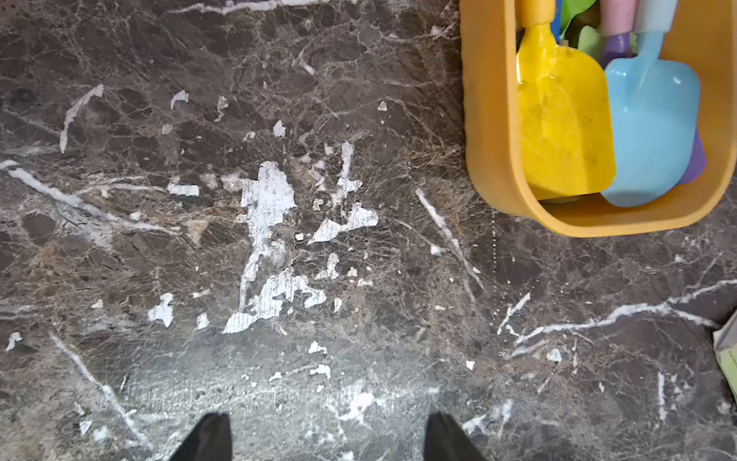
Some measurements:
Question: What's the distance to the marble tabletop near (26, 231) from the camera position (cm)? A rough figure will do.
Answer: 20 cm

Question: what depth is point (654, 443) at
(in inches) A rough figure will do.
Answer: 14 in

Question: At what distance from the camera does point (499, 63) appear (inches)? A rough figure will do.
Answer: 9 in

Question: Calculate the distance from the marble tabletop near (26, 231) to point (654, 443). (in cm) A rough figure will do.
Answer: 49 cm

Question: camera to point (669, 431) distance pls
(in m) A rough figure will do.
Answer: 0.36 m

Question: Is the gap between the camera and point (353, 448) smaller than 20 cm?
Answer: No

